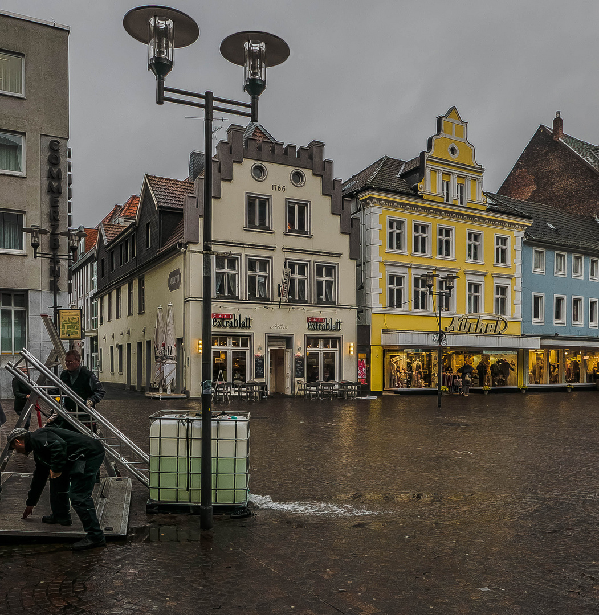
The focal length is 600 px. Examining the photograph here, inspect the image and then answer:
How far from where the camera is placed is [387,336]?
3114 cm

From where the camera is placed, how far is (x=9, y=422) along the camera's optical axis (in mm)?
15102

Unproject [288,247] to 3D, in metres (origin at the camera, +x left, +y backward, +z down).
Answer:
(0.56, -29.20, -2.94)

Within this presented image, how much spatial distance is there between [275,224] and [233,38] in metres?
22.3

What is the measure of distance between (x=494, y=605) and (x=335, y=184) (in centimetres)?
2735

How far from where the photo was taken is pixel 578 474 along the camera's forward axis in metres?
9.84

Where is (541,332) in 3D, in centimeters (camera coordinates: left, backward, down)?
(-1525, -3756, 156)

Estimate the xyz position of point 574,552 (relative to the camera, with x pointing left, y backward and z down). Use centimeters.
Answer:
(-270, -586, 240)

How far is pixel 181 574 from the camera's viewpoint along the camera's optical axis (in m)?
5.13

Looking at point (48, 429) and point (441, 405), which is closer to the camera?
point (48, 429)

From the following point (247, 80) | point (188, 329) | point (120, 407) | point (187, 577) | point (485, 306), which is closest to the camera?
point (187, 577)

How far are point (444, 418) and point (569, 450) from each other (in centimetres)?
657

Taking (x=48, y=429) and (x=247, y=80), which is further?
(x=247, y=80)

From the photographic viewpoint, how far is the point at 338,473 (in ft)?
31.4

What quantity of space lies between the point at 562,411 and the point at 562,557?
18.0m

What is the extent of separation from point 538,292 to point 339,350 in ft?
50.4

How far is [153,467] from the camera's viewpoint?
7160 millimetres

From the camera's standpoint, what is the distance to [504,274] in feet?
117

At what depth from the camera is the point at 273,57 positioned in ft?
23.1

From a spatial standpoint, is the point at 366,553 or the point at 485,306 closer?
the point at 366,553

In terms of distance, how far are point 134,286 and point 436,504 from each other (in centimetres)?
3085

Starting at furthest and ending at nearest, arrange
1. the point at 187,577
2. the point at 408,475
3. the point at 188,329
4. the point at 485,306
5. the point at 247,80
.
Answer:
1. the point at 485,306
2. the point at 188,329
3. the point at 408,475
4. the point at 247,80
5. the point at 187,577

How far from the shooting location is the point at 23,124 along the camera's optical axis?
2269 centimetres
